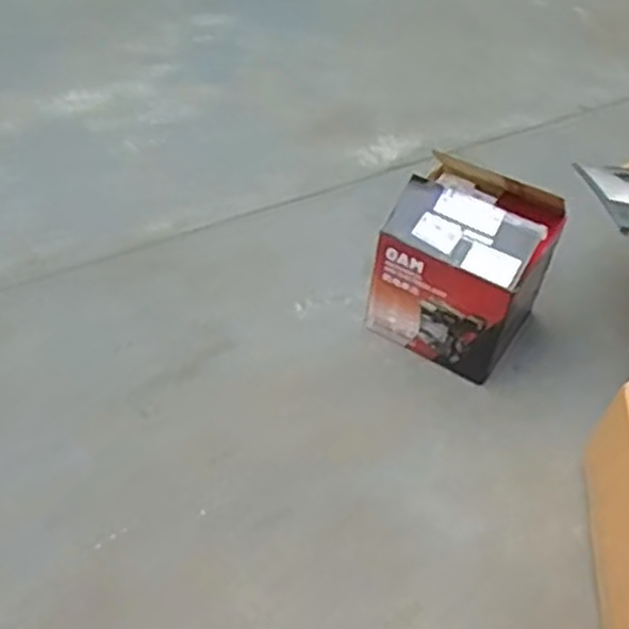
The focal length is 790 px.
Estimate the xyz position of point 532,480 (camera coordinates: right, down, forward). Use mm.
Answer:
(448, 341, 1694)

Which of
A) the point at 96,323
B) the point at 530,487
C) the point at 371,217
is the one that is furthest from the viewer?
the point at 371,217

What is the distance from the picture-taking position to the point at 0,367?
1.748 meters

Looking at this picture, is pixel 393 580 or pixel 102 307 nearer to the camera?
pixel 393 580

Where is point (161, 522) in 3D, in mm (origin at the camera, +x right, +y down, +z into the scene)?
(-306, 411, 1565)

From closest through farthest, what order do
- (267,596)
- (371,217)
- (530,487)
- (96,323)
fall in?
(267,596) < (530,487) < (96,323) < (371,217)

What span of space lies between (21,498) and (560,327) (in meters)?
1.312

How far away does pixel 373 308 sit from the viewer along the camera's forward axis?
1.864 meters

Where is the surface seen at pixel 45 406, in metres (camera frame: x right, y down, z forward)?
(-0.597, 0.203, 1.712)

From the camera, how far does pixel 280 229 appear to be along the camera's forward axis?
82.46 inches

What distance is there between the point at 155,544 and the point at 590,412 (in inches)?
38.69

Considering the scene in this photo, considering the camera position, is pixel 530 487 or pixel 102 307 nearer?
pixel 530 487

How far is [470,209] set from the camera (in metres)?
1.646

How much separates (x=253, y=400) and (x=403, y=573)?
0.477 meters

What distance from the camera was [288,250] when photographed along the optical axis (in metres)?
2.040

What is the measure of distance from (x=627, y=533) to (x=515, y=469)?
30.8cm

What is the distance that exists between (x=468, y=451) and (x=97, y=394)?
2.702 feet

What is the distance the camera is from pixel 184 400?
5.736ft

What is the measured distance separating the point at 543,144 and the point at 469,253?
85.9cm

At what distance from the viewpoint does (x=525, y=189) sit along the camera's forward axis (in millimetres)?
1715

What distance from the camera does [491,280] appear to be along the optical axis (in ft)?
5.347

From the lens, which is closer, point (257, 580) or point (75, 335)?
point (257, 580)

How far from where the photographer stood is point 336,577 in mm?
1491
